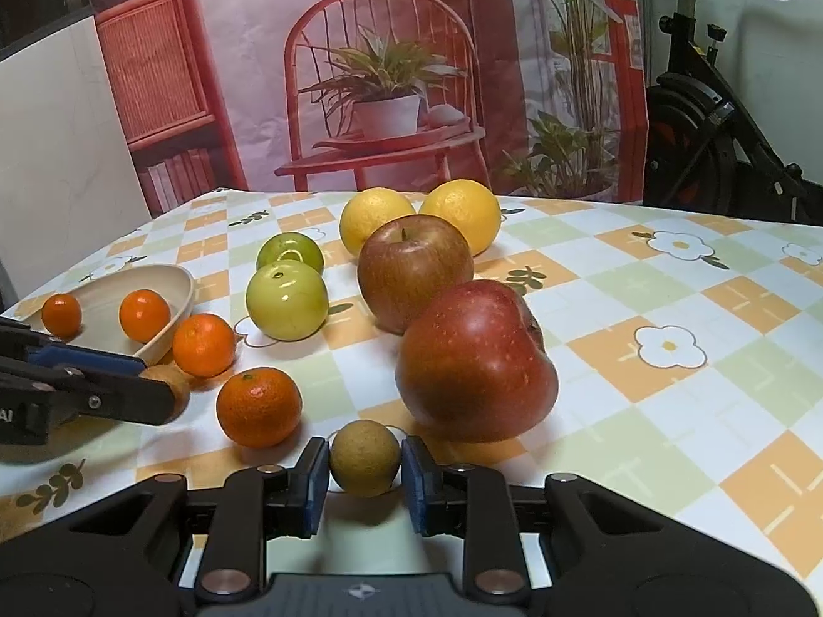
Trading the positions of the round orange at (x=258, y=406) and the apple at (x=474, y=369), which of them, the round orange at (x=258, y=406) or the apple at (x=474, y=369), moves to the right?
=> The round orange
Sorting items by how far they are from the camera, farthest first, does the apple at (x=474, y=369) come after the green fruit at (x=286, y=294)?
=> Yes
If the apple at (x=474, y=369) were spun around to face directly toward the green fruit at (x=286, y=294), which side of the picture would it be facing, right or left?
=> Left
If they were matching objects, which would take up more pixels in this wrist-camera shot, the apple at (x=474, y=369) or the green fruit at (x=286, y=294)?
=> The apple
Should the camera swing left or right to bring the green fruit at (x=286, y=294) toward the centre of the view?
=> Left
